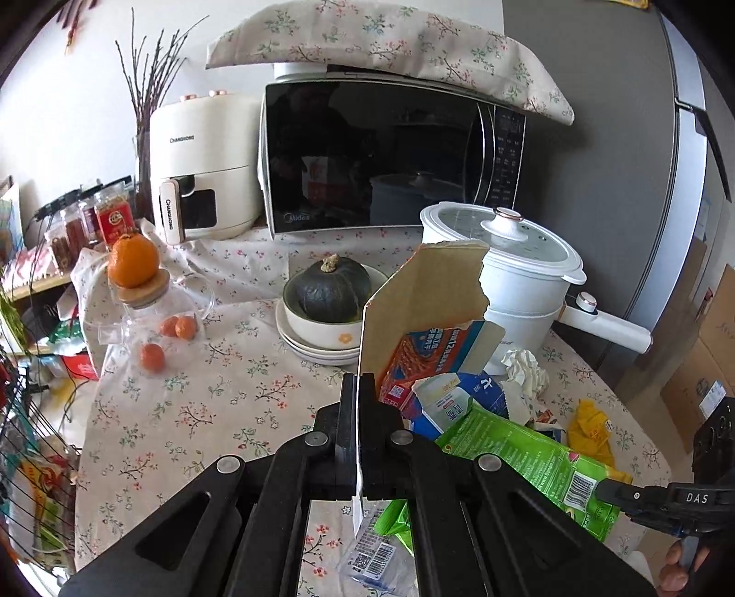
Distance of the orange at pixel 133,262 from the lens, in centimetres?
26.8 cm
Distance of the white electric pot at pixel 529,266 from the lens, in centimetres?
24.6 cm
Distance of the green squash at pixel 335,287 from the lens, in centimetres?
34.0 cm
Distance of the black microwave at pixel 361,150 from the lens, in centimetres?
37.6 cm
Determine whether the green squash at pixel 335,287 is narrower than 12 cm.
yes
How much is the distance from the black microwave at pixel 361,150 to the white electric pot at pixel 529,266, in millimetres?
290 mm
